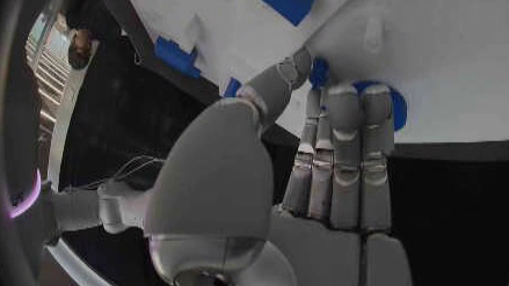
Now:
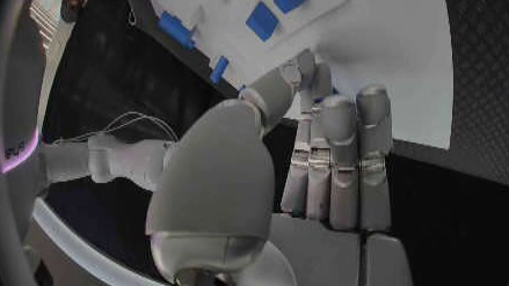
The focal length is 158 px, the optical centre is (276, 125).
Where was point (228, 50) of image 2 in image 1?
[241, 71]
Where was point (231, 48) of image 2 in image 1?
[245, 68]
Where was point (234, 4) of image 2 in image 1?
out of view
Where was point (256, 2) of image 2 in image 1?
out of view
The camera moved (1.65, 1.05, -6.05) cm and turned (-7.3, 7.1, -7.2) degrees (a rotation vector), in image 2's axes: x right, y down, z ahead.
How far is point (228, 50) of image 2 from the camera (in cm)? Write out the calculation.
In image 1: (241, 71)
Lens distortion: too large to triangulate
Estimated depth ≈ 22.3 cm
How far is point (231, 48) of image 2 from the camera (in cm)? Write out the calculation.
In image 1: (245, 68)
Lens distortion: too large to triangulate
Estimated depth ≈ 21.8 cm
